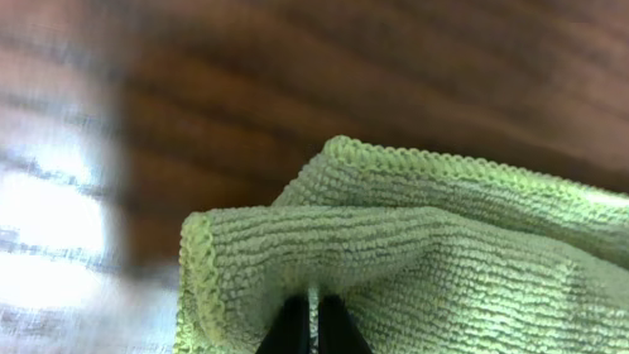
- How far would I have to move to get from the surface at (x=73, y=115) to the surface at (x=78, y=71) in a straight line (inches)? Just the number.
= 0.3
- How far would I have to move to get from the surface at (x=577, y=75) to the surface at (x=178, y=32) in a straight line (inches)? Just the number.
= 3.5
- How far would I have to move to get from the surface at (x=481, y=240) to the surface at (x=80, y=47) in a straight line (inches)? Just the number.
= 3.6
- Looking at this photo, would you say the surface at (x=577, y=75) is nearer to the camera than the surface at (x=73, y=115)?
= No.
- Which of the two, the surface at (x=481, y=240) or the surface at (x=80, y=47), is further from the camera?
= surface at (x=481, y=240)
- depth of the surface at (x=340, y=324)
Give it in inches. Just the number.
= 3.1
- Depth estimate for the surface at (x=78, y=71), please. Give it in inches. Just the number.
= 2.8
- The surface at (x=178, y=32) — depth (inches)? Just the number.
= 2.8
